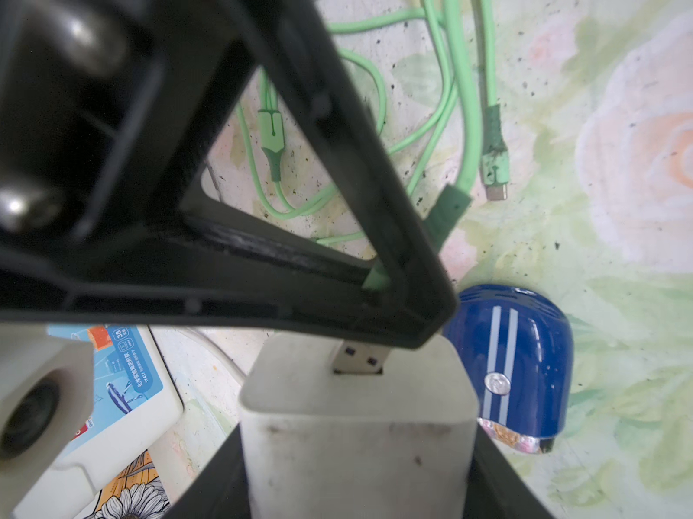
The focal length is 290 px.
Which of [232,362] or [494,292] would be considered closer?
[494,292]

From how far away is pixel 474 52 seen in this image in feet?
0.404

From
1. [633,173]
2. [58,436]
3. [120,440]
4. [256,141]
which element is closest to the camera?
[58,436]

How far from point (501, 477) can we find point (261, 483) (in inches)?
2.10

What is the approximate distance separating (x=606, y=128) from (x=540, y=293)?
0.070 m

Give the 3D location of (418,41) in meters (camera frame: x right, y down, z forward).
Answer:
(0.034, -0.096, 0.133)

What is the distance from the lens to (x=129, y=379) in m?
0.350

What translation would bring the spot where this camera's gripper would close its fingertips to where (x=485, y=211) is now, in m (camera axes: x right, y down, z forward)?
(0.063, -0.070, 0.042)

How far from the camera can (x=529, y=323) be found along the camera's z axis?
0.117 meters

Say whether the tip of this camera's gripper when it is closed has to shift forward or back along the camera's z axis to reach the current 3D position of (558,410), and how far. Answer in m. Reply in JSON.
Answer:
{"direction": "forward", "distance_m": 0.027}

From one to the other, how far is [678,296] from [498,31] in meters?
0.125

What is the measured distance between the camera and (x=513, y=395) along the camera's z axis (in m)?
0.125

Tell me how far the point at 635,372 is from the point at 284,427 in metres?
0.156

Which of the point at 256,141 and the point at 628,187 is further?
the point at 256,141

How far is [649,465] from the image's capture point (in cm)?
13.3

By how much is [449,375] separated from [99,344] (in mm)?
401

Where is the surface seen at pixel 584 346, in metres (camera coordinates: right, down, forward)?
(0.112, 0.038, 0.133)

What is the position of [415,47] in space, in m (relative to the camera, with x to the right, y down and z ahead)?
(0.033, -0.095, 0.135)

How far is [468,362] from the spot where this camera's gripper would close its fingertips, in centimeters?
6.3

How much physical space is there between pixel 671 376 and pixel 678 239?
5.7cm

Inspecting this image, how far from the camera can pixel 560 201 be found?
0.401 ft

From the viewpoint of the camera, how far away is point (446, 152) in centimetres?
14.1

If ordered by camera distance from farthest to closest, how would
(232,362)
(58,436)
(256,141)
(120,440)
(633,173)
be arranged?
(120,440) → (232,362) → (256,141) → (633,173) → (58,436)

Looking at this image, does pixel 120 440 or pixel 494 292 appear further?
pixel 120 440

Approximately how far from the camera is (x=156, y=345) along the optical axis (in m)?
0.385

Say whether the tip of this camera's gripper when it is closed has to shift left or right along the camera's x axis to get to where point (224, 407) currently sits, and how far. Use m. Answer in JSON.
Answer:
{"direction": "left", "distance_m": 0.141}

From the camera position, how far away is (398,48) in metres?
0.138
